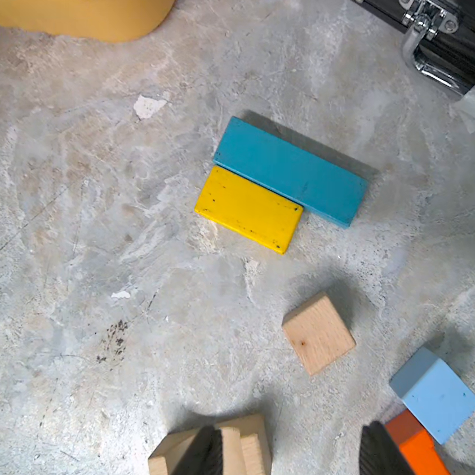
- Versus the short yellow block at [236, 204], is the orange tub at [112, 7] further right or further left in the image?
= left
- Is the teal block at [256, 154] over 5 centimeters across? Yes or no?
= no
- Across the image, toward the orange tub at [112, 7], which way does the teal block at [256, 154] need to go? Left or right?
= left
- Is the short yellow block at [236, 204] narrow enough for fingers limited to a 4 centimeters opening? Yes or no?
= yes
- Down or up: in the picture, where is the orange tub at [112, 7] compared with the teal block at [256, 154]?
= up
